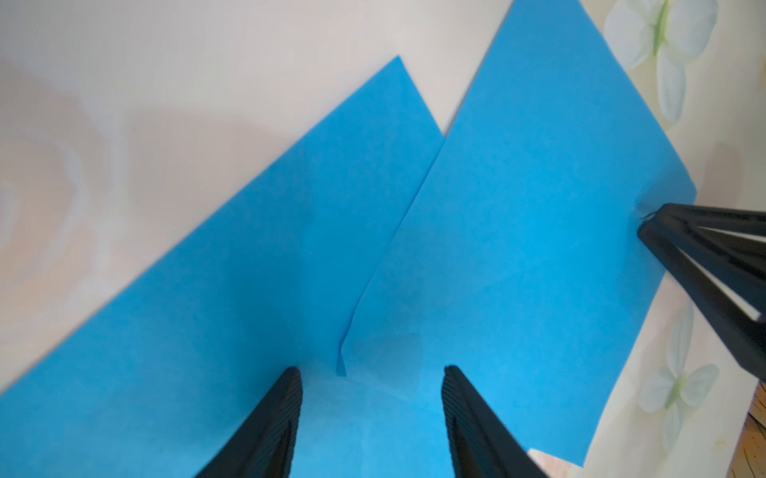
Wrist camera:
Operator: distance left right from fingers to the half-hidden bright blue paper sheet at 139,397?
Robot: Left: 69 millimeters.
